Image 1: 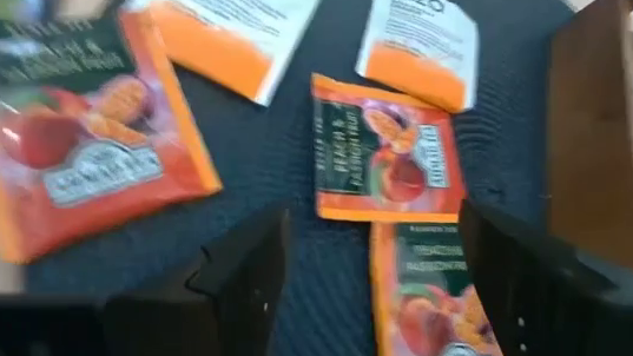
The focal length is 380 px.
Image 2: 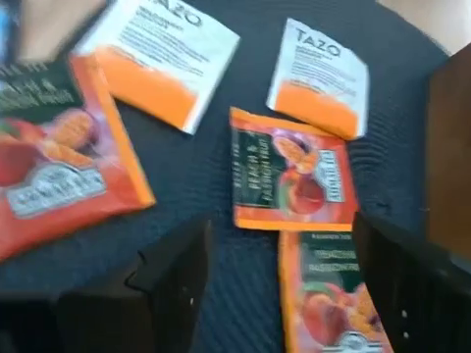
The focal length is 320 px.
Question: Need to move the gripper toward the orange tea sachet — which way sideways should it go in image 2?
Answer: Left

